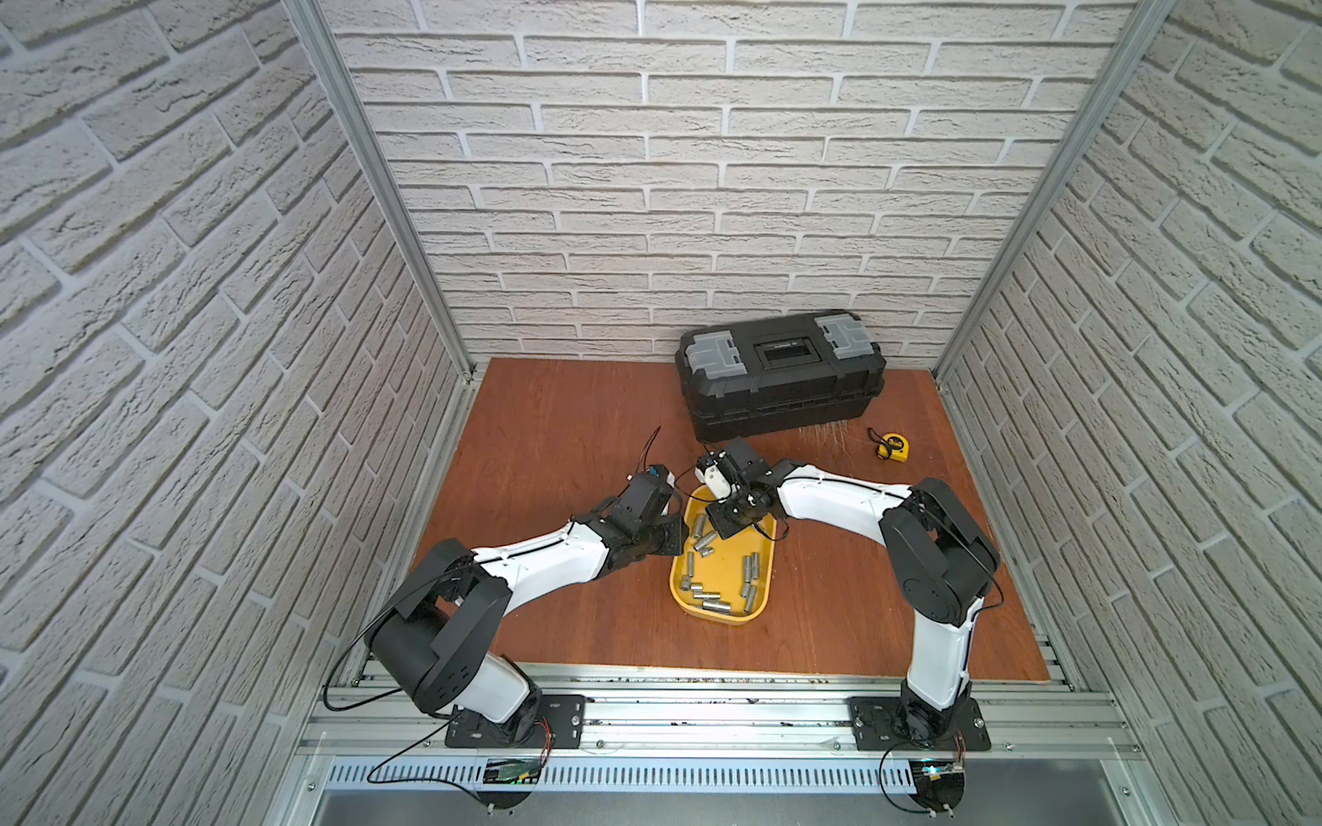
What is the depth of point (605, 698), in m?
0.79
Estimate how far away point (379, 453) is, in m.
0.92
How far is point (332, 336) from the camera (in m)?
0.79
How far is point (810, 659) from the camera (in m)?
0.82
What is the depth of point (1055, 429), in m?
0.89
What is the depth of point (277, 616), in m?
0.69
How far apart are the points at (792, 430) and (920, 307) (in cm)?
40.8
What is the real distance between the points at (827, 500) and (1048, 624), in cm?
63.2
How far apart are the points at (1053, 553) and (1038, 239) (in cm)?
58.7
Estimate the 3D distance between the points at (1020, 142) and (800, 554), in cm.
81.8
